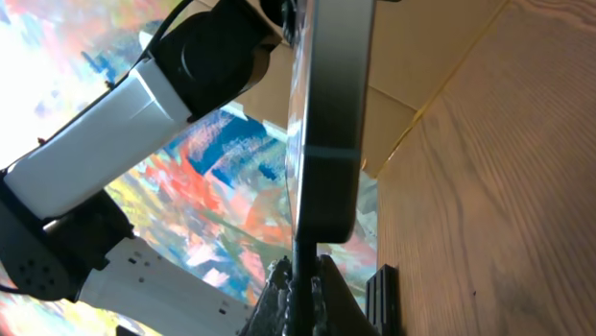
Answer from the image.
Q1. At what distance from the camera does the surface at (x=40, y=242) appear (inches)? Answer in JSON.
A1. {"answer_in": 10.4}

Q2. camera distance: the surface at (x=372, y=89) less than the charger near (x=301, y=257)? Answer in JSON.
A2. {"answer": false}

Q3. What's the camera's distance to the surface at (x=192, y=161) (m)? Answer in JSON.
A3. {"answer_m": 1.005}

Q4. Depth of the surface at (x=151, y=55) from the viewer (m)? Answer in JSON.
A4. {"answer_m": 0.204}

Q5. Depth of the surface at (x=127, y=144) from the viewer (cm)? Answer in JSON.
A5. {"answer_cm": 23.2}

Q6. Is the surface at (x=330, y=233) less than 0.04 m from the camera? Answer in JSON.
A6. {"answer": false}

